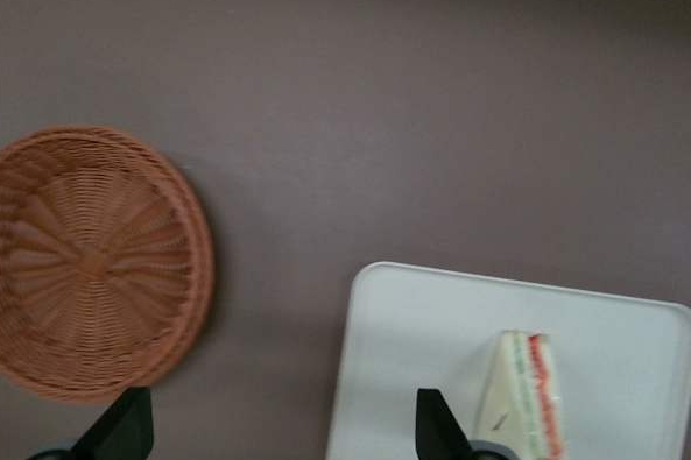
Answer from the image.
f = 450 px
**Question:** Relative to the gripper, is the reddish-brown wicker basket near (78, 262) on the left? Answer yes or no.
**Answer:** yes

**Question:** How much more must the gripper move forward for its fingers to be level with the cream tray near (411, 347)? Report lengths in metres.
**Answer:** 0.328 m.

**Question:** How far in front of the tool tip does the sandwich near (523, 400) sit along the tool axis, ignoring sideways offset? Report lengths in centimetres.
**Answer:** Approx. 26.9 cm.

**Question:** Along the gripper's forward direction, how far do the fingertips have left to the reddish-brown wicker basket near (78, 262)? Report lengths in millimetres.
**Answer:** I'd say 352 mm.

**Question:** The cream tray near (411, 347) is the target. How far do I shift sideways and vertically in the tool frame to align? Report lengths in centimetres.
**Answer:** You'd move 11.6 cm right and 11.4 cm down.

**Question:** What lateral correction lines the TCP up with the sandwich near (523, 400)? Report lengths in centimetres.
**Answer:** Looks like 21.8 cm right.

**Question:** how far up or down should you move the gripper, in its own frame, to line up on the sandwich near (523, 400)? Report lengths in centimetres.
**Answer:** It's 14.6 cm down.

